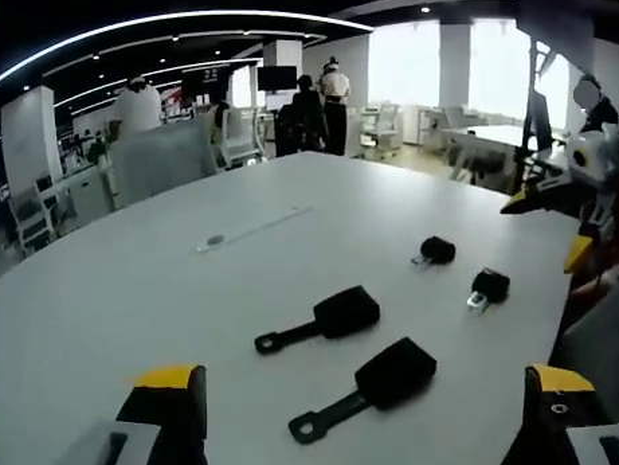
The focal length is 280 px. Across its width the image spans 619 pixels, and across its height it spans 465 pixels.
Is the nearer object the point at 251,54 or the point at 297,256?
the point at 297,256

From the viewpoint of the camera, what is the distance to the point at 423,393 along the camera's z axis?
9.41 inches

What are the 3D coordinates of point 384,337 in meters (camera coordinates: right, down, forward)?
(0.087, 0.128, 0.315)

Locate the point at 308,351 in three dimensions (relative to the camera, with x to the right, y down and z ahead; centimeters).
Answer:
(-0.5, 14.0, 31.5)

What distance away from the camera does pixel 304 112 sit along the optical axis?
2.689m

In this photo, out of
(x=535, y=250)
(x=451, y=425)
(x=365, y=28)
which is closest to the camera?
(x=451, y=425)

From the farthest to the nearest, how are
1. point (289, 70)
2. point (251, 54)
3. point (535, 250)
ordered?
point (251, 54), point (289, 70), point (535, 250)

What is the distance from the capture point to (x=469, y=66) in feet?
10.230

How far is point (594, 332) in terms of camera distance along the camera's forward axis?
7.16 inches

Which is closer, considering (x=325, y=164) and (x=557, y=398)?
(x=557, y=398)

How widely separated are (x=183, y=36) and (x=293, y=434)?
20.151ft

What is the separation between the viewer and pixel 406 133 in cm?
413.0

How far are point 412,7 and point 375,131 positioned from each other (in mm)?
2595

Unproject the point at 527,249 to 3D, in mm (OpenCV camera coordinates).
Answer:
(405, 34, 419)

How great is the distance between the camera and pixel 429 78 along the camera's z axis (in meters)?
3.668

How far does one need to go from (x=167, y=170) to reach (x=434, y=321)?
109.5cm

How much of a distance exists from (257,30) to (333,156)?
527.2cm

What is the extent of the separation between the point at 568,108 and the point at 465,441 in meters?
4.163

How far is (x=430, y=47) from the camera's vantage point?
11.426ft

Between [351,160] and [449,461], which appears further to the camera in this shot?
[351,160]

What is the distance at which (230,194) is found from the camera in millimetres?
841

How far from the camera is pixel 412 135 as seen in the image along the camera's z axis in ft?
13.264

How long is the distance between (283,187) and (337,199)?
0.200 metres
